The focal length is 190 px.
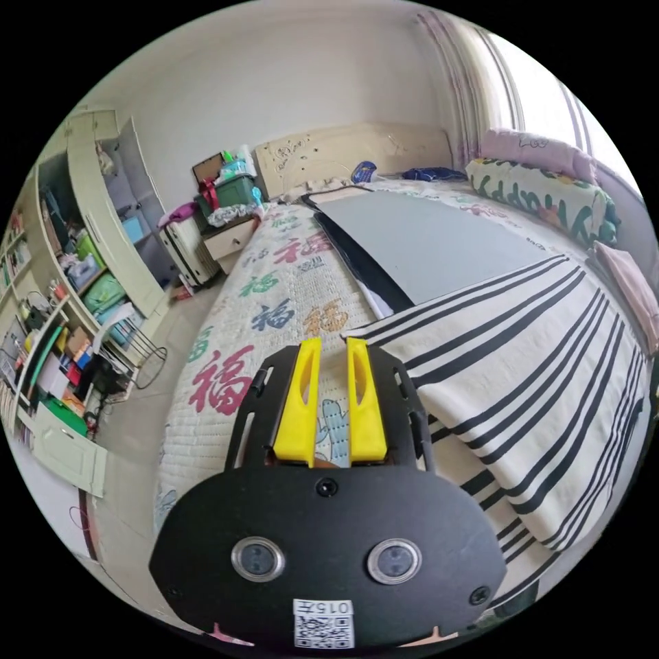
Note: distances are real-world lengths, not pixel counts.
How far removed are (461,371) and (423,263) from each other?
226 mm

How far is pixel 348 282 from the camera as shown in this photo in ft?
1.11

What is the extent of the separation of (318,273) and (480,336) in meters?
0.31

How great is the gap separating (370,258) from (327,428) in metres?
0.32

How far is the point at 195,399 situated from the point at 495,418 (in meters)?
0.37

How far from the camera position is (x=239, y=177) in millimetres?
1161

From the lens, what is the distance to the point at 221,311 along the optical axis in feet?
1.31

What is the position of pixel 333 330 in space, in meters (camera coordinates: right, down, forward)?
(0.001, -0.008, 0.270)

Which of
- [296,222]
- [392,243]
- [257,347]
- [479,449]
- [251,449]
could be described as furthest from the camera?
[296,222]

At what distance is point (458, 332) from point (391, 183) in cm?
159.9

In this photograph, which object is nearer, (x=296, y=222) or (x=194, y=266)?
(x=296, y=222)

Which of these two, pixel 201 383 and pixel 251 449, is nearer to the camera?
pixel 251 449

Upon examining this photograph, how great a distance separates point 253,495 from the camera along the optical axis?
0.04 metres

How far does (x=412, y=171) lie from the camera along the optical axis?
4.240 ft

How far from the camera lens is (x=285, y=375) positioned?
3.58 inches

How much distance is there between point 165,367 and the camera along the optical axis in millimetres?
1018

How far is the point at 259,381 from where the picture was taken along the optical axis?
3.48 inches

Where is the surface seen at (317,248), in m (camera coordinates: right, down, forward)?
(-0.042, -0.239, 0.497)

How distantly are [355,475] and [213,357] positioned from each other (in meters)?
0.32

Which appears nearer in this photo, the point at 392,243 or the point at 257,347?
the point at 257,347

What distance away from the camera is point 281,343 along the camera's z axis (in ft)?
0.92

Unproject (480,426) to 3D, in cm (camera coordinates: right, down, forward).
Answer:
(12.5, 7.6, 12.3)

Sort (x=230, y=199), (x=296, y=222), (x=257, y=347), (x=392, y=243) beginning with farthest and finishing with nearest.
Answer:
(x=230, y=199)
(x=296, y=222)
(x=392, y=243)
(x=257, y=347)
